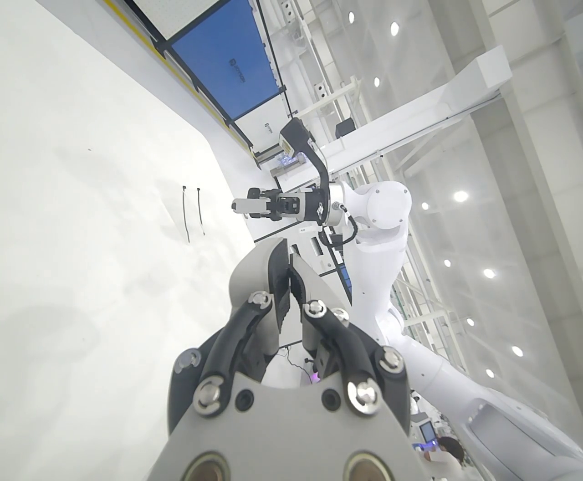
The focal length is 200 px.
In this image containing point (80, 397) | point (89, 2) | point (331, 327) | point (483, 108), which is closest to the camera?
point (331, 327)

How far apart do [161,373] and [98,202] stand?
21.8cm

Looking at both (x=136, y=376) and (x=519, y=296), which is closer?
(x=136, y=376)

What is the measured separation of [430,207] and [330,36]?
3714 millimetres

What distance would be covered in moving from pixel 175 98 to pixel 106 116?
149.4 centimetres

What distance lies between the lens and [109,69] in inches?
13.13

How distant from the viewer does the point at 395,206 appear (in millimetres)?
308

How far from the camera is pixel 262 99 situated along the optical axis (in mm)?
2094

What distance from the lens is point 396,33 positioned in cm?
302.0

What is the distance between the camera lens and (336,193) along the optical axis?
12.48 inches

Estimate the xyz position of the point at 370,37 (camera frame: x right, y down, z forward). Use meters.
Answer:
(1.426, -3.450, 3.403)

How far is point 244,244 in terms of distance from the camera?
2.006 feet

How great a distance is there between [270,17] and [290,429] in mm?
5364

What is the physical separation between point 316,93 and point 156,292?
471.5cm

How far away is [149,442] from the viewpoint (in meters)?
0.204

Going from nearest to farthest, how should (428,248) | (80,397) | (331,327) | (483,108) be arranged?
(331,327) → (80,397) → (483,108) → (428,248)

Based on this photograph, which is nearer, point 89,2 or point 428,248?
point 89,2

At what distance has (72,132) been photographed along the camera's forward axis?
0.797ft

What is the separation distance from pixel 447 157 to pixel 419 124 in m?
0.893

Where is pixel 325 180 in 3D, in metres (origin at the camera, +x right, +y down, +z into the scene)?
(0.063, -0.097, 0.313)

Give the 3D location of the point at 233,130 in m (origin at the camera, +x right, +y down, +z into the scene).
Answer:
(-0.592, -1.294, 2.328)

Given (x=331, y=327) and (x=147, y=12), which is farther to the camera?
(x=147, y=12)

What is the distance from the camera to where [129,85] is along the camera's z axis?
36.8 centimetres
